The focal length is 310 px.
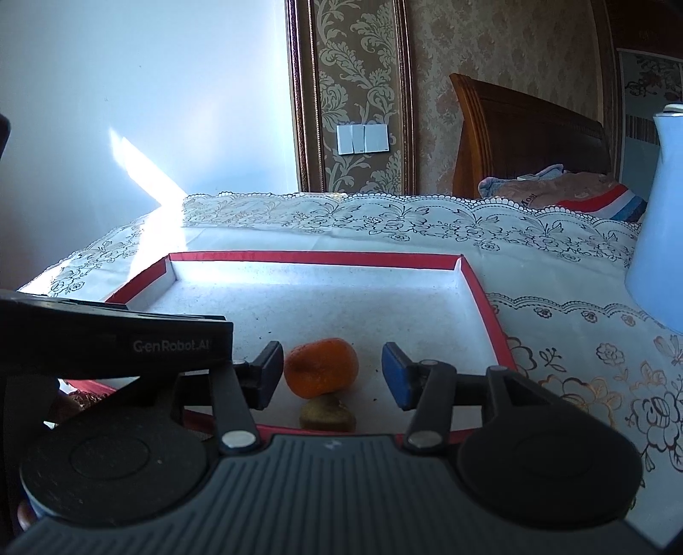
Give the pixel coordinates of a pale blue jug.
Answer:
[658, 213]

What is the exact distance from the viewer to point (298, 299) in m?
0.289

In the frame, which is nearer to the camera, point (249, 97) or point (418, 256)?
point (418, 256)

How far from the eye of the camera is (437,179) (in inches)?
44.72

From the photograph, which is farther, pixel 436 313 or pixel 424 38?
pixel 424 38

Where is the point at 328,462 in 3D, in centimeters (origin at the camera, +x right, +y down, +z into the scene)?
(-0.1, 3.5, 5.1)

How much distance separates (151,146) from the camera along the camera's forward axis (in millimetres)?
740

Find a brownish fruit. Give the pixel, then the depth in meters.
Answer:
[326,415], 0.145 meters

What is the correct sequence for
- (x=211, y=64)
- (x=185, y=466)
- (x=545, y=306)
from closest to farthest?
1. (x=185, y=466)
2. (x=545, y=306)
3. (x=211, y=64)

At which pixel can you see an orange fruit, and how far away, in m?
(320,364), 0.167 m

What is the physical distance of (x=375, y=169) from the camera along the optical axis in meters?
0.962

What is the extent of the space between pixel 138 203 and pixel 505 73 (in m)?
1.563

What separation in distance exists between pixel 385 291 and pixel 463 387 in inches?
8.22

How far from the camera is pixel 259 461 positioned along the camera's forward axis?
50mm

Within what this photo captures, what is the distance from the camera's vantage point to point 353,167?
0.931m

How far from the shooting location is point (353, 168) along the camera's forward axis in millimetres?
932

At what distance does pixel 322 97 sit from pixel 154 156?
50.4 centimetres

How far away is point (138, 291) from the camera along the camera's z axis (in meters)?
0.280

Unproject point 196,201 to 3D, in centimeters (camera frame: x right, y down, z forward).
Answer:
(-31.9, -16.1, 68.8)

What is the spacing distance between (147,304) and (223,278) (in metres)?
0.089
